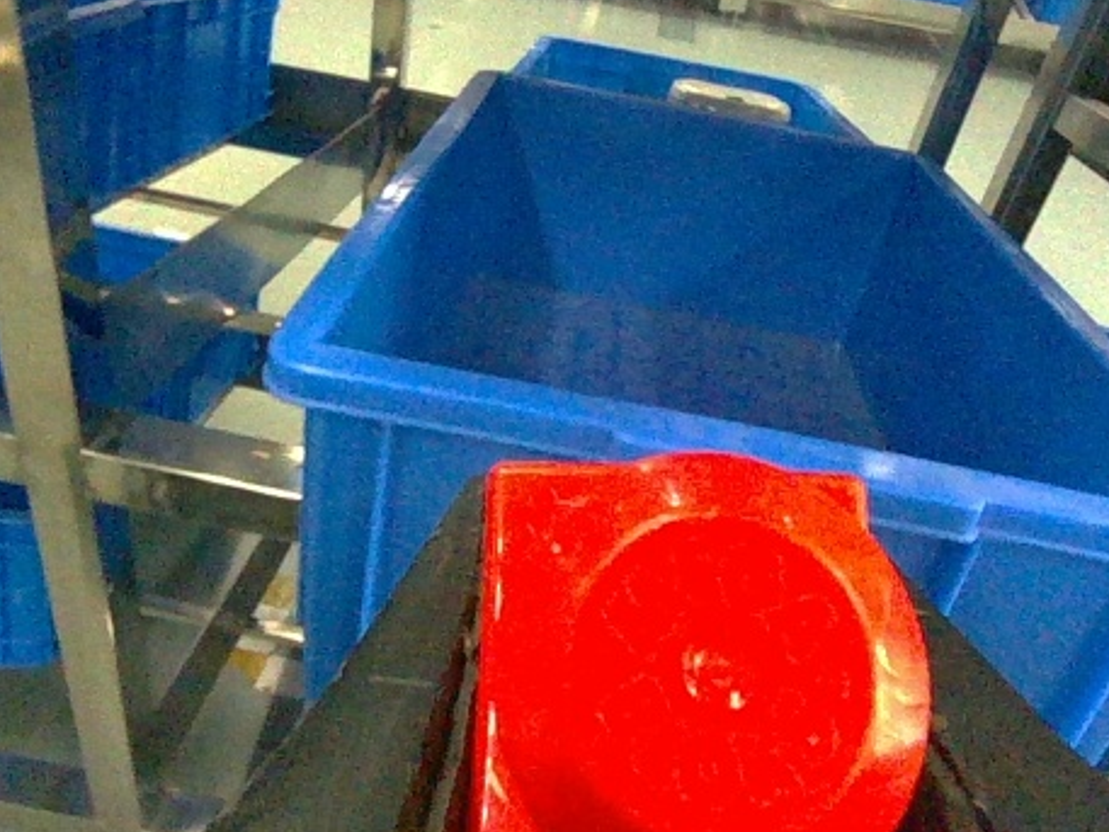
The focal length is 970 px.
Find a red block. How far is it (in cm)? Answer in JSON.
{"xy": [695, 660], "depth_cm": 6.4}
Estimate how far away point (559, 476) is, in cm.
7.8
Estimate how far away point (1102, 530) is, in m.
0.311
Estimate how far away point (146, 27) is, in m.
0.848
